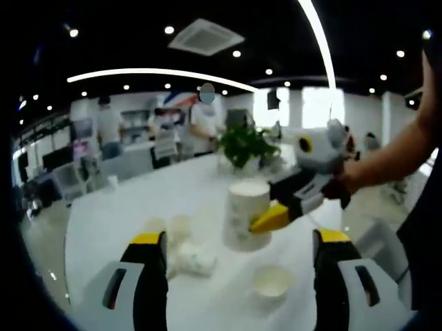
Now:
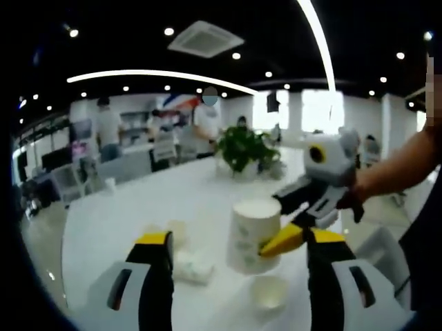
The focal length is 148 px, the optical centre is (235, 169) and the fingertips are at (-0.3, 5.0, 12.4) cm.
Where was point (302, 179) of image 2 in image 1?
[293, 168]
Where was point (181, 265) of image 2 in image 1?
[186, 257]
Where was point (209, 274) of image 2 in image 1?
[212, 265]
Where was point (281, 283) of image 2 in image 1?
[284, 272]
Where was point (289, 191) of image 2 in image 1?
[280, 178]
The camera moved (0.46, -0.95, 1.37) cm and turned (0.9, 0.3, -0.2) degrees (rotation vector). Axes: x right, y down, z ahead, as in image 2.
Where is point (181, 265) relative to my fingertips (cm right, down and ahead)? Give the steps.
In image 1: (186, 257)
Lens distortion: too large to triangulate
Depth by eye ≈ 25.4 cm
Right of the camera ≈ -11.6 cm
Down from the camera ≈ 20.7 cm
From the fingertips = (right, down, depth) - fingertips = (-11.6, 20.7, 25.4) - (-0.3, 5.0, 12.4) = (-11.3, 15.7, 13.0) cm
Would closing now pinch that exact spot? no
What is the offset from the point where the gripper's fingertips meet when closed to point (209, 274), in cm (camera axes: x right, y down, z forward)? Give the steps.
In image 1: (212, 265)
Lens distortion: too large to triangulate
Depth by eye ≈ 26.4 cm
Right of the camera ≈ -5.8 cm
Down from the camera ≈ 23.3 cm
From the fingertips = (right, down, depth) - fingertips = (-5.8, 23.3, 26.4) - (-0.3, 5.0, 12.4) = (-5.5, 18.3, 14.0) cm
Would closing now pinch that exact spot? no
